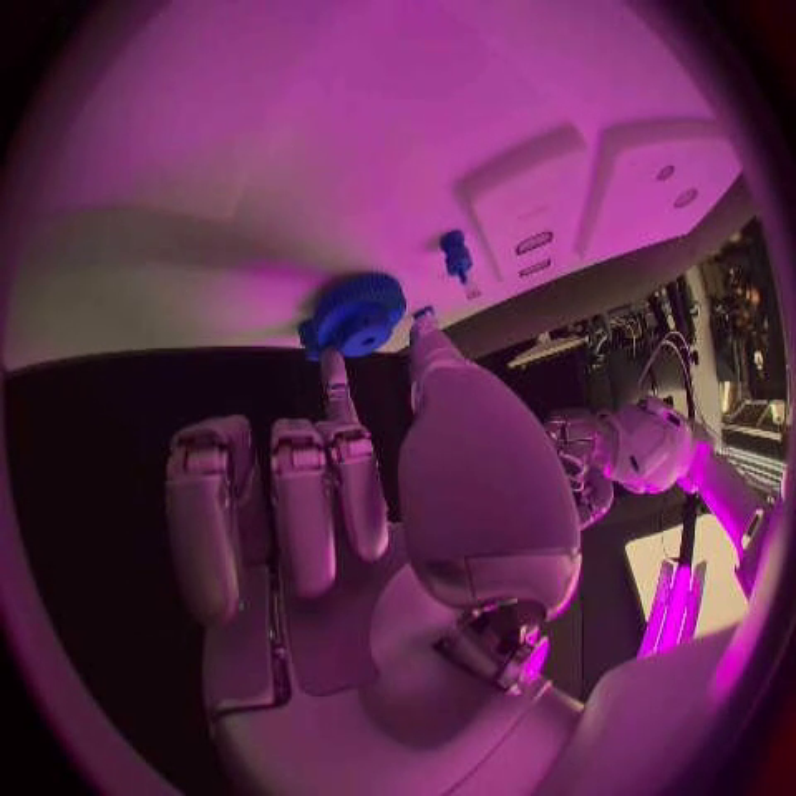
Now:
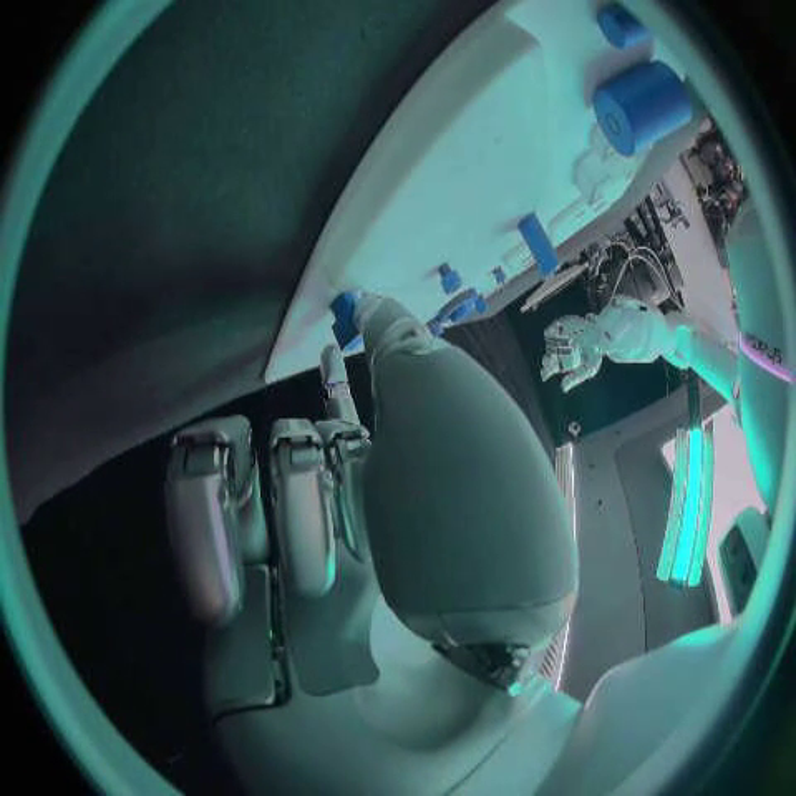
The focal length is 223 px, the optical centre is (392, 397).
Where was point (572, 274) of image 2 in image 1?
[569, 344]
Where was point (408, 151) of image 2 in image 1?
out of view
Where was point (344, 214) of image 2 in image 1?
out of view
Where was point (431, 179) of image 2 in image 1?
out of view
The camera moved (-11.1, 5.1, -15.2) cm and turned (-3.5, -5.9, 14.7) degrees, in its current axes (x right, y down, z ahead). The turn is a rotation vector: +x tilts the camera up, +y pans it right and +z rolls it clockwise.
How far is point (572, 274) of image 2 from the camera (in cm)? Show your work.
Same point in image 1: (569, 344)
Lens distortion: too large to triangulate
Depth by eye ≈ 115.5 cm
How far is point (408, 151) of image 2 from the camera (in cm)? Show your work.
Same point in image 1: out of view, so can't triangulate
Depth by eye ≈ 5.3 cm
